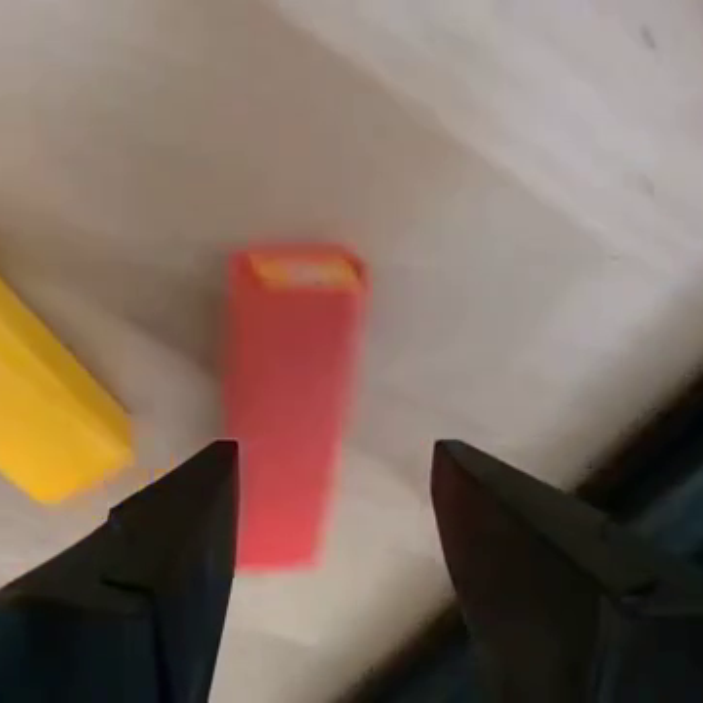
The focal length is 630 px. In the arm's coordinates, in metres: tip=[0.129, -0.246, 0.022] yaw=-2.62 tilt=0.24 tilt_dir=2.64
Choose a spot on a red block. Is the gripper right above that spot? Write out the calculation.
Red block: pixel (289, 399)
Where the gripper would land: (329, 406)
Error right in the picture: about -0.008 m
Error up in the picture: about 0.002 m
Picture right, in the arm's axes = (cos(yaw), sin(yaw)) = (cos(-2.62), sin(-2.62)) = (-0.867, -0.498)
Picture up, in the arm's axes = (-sin(yaw), cos(yaw)) = (0.498, -0.867)
Move = error right * picture right + error up * picture up = -0.008 * (-0.867, -0.498) + 0.002 * (0.498, -0.867) = (0.008, 0.002) m
Target = tip + move = (0.129, -0.246) + (0.008, 0.002) = (0.137, -0.244) m
Distance to move = sqrt(0.008^2 + 0.002^2) = 0.008 m
Lined up (within 0.02 m)? 0.008 < 0.02, so yes
